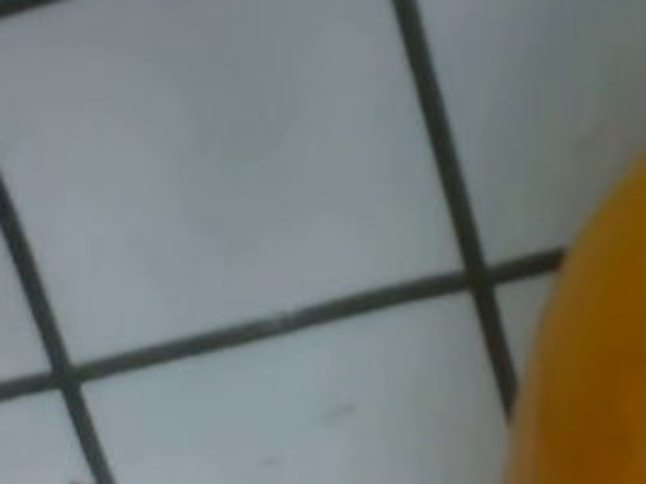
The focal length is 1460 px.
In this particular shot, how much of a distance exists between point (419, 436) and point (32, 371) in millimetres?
44

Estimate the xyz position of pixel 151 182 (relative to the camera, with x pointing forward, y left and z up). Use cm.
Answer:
(15.4, 1.8, 0.6)

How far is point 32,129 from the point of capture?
0.504ft

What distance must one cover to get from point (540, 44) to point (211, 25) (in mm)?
32

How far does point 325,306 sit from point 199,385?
0.055ft

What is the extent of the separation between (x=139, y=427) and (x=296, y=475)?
0.060ft

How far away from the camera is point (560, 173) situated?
14.7cm

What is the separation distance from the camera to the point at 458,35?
145mm

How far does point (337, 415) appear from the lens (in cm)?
15.9

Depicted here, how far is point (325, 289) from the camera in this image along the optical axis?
6.11 inches

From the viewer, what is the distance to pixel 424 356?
15.6 cm

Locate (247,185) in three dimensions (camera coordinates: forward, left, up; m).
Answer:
(0.153, 0.008, 0.006)

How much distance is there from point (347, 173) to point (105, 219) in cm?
2.6

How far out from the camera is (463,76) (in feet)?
0.479

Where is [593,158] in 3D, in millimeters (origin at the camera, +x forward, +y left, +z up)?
(146, -27, 8)

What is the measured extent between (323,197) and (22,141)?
32 millimetres

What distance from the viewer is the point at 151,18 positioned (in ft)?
0.488

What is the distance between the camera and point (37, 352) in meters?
0.162
